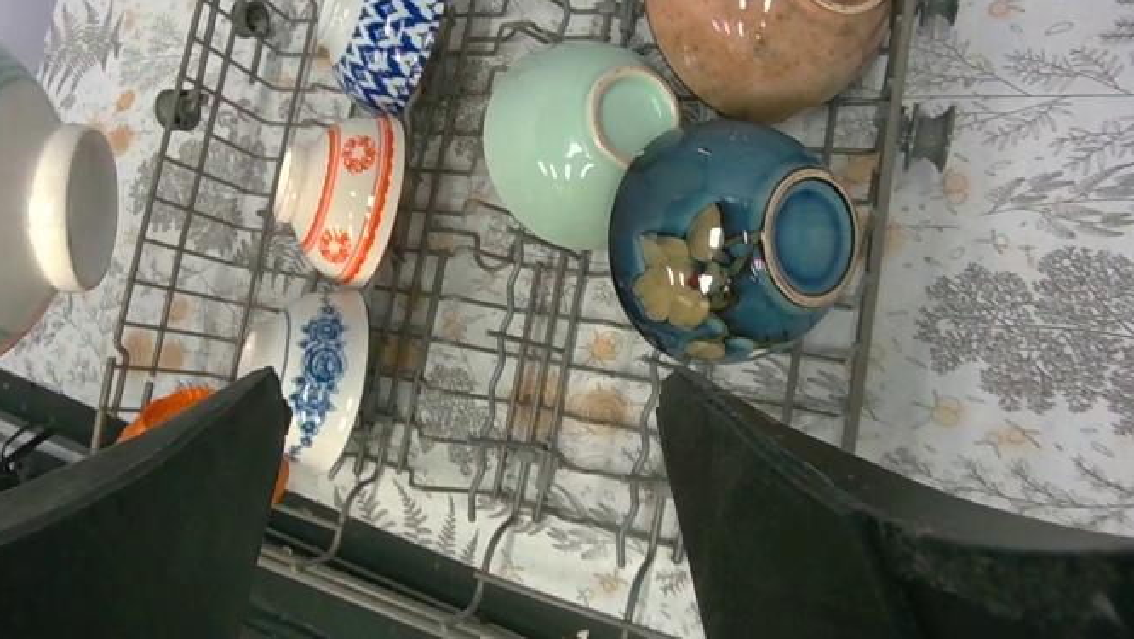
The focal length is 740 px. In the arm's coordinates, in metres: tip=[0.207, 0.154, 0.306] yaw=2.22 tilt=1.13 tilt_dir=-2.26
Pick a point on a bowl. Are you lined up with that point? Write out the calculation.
Bowl: pixel (579, 106)
Where the gripper would land if lowered straight down: (705, 423)
Gap right in the image ≈ -0.035 m
Gap up in the image ≈ 0.153 m
Image right, in the arm's axes = (cos(yaw), sin(yaw)) = (cos(2.22), sin(2.22)) = (-0.605, 0.797)
Image up, in the arm's axes = (-sin(yaw), cos(yaw)) = (-0.797, -0.605)
Move = gap right × image right + gap up × image up = -0.035 × (-0.605, 0.797) + 0.153 × (-0.797, -0.605) = (-0.101, -0.120) m
Target = tip + move = (0.207, 0.154) + (-0.101, -0.120) = (0.106, 0.034) m
Distance to move = √((-0.101)² + (-0.120)²) = 0.157 m
Lined up (within 0.02 m)? 0.157 ≥ 0.02, so no
